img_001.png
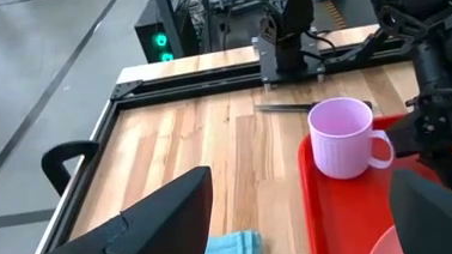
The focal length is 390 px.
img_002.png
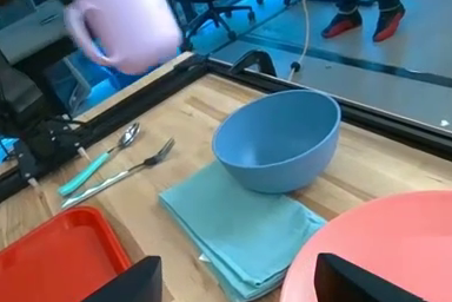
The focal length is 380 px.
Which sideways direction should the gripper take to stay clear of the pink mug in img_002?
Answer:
right
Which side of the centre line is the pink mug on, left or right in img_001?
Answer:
right
